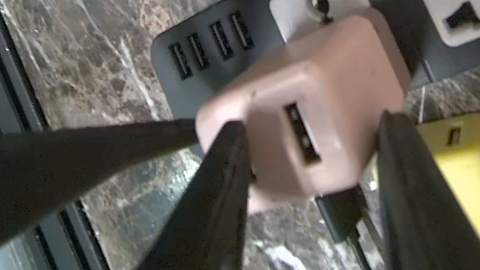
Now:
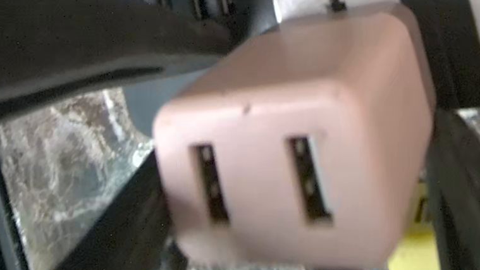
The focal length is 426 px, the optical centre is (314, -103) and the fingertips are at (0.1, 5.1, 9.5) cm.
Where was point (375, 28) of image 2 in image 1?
[348, 27]
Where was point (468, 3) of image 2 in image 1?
out of view
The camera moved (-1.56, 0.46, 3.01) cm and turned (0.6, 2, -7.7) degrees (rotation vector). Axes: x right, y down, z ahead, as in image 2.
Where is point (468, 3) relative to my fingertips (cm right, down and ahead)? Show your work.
In image 1: out of view, so can't triangulate
Depth by eye ≈ 9.6 cm
Right of the camera ≈ 3.5 cm
Down from the camera ≈ 2.2 cm
From the fingertips = (right, down, depth) − fingertips = (3.5, 2.2, 9.6) − (0.1, 5.1, 9.5) = (3.4, -2.9, 0.1) cm
Between the fingers? no
